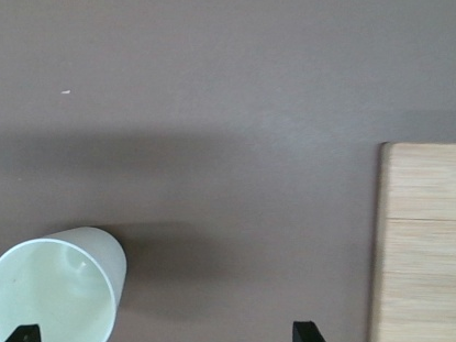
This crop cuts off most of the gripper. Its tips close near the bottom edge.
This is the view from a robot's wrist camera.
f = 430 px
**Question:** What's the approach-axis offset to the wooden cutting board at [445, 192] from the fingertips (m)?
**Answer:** I'd say 0.122 meters.

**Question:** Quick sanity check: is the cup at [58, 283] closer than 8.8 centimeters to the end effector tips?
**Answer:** No

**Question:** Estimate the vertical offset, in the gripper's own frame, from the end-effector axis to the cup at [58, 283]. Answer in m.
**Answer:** It's 0.036 meters down.

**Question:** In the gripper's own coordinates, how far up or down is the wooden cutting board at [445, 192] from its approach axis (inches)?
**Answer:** It's 1.3 inches up.

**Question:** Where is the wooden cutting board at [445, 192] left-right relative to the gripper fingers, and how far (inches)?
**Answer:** About 7.1 inches to the right.

